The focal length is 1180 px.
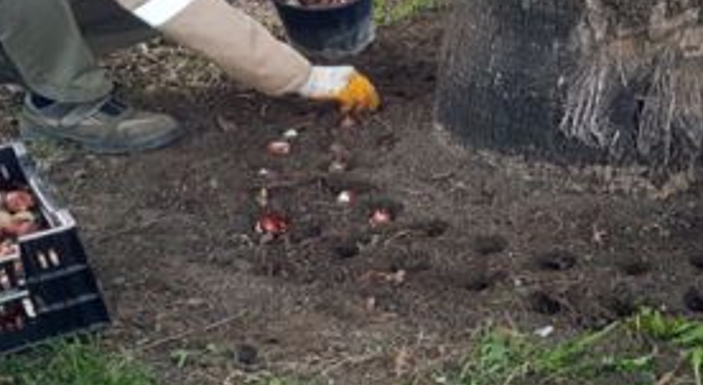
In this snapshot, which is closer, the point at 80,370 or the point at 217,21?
the point at 80,370

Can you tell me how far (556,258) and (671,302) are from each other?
0.31 meters

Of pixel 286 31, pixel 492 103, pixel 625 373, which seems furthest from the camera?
pixel 286 31

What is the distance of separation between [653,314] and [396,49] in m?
1.78

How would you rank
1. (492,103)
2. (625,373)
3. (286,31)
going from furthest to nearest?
1. (286,31)
2. (492,103)
3. (625,373)

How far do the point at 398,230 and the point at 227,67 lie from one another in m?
0.68

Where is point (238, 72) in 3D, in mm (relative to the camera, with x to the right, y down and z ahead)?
(-309, -331, 3288)

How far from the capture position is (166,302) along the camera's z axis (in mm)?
2808

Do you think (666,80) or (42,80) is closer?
(666,80)

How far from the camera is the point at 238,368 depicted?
258 centimetres

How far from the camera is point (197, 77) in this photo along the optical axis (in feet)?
13.2

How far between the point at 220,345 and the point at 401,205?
68cm

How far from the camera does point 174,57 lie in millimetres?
4209

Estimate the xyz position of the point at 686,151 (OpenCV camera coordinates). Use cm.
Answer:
(85, -10, 293)

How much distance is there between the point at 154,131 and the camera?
354 cm

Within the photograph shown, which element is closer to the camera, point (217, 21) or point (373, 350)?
point (373, 350)

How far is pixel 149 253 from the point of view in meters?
3.00

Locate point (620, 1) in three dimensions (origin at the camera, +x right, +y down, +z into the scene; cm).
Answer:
(65, -46, 280)

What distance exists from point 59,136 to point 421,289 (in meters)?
1.37

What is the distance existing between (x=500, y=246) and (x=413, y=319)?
0.36 meters

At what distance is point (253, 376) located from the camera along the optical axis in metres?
2.55

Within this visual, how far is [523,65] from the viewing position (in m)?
2.97

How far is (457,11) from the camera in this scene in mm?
3181
